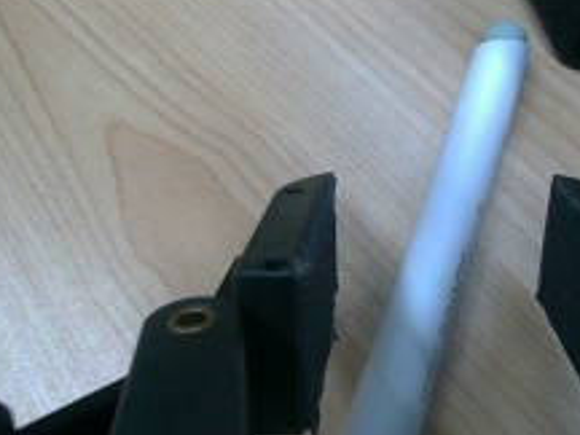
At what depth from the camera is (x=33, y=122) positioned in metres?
0.143

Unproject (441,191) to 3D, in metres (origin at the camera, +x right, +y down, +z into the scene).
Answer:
(0.027, -0.005, 0.102)

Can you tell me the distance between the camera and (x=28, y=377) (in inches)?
4.62

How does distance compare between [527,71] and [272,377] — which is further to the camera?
[527,71]

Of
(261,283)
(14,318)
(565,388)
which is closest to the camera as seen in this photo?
(261,283)

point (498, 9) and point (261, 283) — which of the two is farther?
point (498, 9)

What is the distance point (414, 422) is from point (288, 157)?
0.204ft

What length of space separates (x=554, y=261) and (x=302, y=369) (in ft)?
0.141

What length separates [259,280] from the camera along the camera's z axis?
2.76 inches

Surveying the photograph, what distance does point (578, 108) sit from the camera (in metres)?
0.127

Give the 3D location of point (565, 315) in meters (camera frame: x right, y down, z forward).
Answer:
(0.041, 0.015, 0.081)

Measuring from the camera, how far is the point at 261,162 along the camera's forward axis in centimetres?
13.1

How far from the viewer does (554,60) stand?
0.438ft

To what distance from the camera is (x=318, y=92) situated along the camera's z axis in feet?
0.450

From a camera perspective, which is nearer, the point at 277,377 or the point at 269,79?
the point at 277,377

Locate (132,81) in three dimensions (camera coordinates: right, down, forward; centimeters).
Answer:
(-3.6, -3.2, 14.5)

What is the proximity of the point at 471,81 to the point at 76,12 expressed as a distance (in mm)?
101

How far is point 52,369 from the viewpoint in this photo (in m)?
0.117

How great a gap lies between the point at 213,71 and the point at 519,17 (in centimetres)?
7.8

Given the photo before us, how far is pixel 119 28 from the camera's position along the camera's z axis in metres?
0.152

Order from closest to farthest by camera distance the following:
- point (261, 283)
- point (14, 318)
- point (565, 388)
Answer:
1. point (261, 283)
2. point (565, 388)
3. point (14, 318)

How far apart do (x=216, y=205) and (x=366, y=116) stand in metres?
0.039

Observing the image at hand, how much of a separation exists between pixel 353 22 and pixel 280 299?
97 mm
